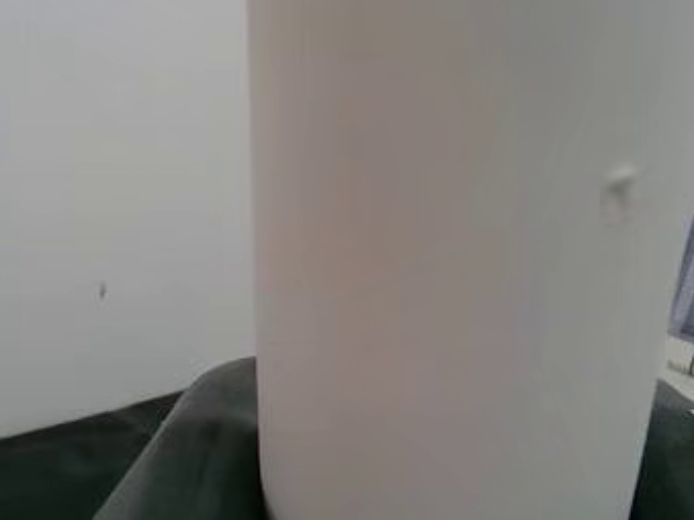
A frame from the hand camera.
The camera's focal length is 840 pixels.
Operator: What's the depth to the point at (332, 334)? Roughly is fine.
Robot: I'd estimate 2 in.
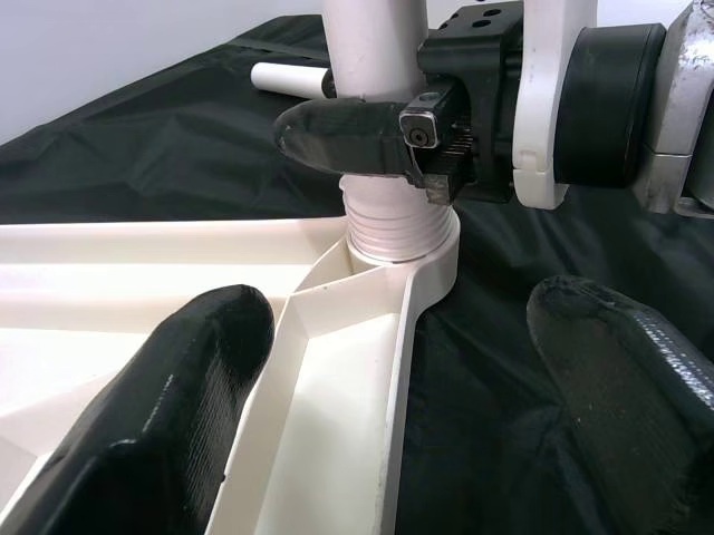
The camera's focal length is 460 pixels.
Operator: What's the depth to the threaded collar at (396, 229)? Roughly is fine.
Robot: I'd estimate 8 in.
